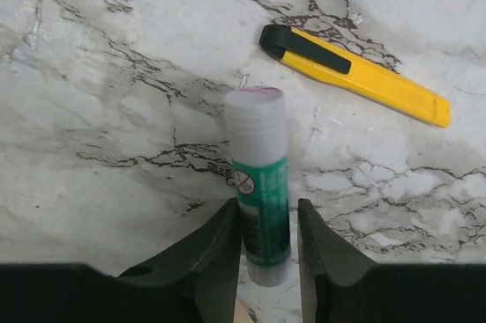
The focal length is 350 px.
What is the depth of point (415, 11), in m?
0.165
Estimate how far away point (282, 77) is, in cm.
14.9
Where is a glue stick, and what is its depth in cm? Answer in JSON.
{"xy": [256, 110], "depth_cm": 10.3}
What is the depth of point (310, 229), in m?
0.106
